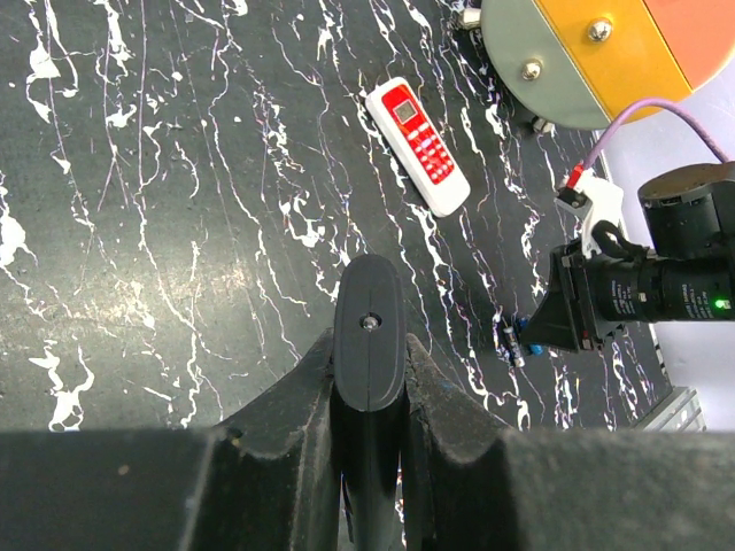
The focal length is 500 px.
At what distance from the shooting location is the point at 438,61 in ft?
1.748

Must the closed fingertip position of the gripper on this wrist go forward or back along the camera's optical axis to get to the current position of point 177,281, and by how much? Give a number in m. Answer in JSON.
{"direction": "forward", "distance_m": 0.174}

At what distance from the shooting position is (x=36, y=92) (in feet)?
0.968

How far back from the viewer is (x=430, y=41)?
20.86 inches

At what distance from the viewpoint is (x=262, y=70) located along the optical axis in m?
0.394

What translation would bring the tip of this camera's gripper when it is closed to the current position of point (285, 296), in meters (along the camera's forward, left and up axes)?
(0.219, 0.061, 0.003)

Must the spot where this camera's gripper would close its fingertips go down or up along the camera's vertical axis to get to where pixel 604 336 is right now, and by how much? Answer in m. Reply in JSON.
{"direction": "down", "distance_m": 0.036}

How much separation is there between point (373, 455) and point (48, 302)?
257mm

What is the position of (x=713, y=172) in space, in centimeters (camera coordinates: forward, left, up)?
(33.4, -23.9, 7.1)

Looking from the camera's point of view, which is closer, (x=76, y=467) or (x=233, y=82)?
(x=76, y=467)

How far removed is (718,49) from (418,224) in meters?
0.324

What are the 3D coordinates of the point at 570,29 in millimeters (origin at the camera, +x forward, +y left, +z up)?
(490, -203, 247)

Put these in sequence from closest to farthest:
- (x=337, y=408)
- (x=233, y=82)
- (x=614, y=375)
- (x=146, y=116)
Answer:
(x=337, y=408)
(x=146, y=116)
(x=233, y=82)
(x=614, y=375)

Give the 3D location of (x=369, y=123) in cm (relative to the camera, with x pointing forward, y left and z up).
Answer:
(45.3, -0.2, 13.8)

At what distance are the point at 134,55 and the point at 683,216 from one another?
39.4 centimetres

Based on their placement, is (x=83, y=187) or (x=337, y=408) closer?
(x=337, y=408)

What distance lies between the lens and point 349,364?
3.79 inches

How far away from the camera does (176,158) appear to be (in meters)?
0.339

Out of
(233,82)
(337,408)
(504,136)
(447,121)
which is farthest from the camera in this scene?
(504,136)

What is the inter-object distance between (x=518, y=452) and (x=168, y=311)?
314 millimetres

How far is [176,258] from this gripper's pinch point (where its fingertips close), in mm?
219

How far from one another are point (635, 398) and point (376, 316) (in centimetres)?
67.9

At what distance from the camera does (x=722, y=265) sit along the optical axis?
35.5 cm

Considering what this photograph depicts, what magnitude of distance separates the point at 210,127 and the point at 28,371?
0.638 ft

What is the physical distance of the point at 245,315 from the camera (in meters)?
0.347

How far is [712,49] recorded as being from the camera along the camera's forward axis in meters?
0.454
